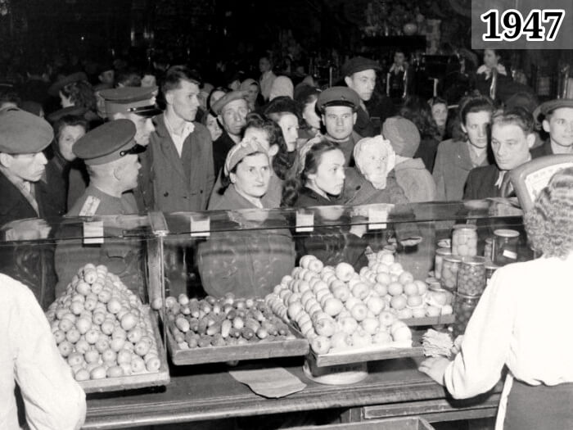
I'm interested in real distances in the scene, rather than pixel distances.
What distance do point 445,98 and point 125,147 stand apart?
6.05m

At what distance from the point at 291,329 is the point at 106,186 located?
1.26 meters

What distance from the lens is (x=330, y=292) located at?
3105mm

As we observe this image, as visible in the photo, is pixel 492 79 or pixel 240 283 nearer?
pixel 240 283

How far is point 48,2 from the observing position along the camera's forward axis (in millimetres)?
14180

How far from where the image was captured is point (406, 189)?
4.52 metres

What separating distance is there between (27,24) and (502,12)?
905 centimetres

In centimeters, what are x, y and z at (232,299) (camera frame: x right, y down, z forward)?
(-25, 39, 328)

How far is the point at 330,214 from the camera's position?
3.27 meters

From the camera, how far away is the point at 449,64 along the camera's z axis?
36.0 ft

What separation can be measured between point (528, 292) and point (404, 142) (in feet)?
7.94

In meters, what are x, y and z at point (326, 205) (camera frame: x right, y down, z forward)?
(0.20, -0.05, 3.53)

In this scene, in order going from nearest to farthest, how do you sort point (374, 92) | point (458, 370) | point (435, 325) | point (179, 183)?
point (458, 370) → point (435, 325) → point (179, 183) → point (374, 92)

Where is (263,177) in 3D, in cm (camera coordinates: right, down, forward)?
(-12, -19, 357)

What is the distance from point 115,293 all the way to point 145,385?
615mm

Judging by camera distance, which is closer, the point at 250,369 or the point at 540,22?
the point at 250,369

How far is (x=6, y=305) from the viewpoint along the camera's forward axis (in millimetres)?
2086

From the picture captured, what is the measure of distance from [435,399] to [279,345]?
691 millimetres

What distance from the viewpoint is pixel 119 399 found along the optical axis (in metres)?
2.76

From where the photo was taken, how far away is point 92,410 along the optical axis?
2658 millimetres

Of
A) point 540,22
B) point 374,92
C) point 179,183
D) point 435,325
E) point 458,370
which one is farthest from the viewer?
point 540,22

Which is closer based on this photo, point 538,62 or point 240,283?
point 240,283

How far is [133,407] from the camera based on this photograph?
8.84 ft
